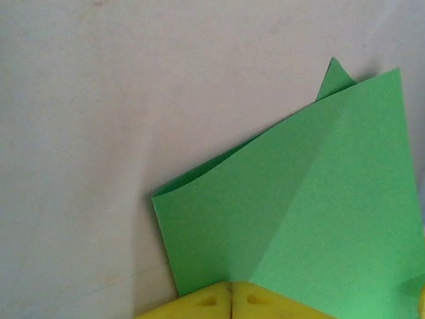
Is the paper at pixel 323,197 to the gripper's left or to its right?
right
